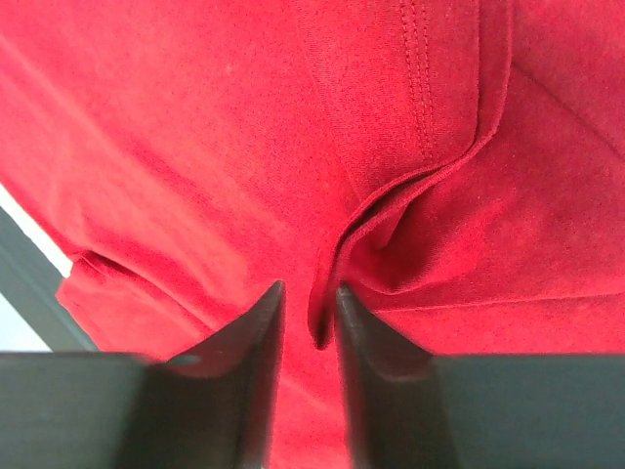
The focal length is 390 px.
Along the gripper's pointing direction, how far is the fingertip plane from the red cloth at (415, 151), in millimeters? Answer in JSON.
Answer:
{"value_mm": 45}
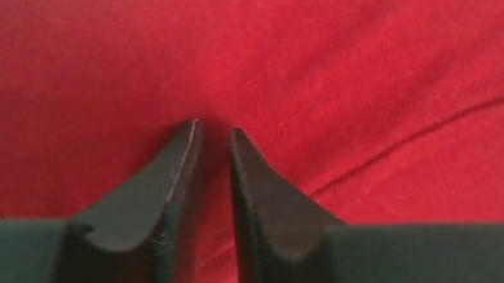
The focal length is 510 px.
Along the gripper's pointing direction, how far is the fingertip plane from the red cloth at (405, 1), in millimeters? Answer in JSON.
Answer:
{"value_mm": 39}
